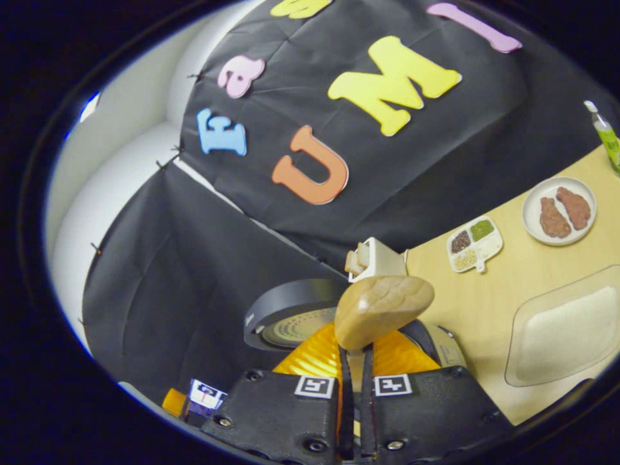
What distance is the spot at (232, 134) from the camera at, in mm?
Roughly 751 mm from the viewpoint.
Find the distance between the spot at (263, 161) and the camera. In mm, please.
Approximately 788 mm.
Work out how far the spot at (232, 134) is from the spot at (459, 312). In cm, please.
Best guess: 104.8 cm.
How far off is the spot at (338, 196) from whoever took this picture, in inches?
Somewhere near 30.7 in.
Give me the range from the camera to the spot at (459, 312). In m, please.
0.356 m.
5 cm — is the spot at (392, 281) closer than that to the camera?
No
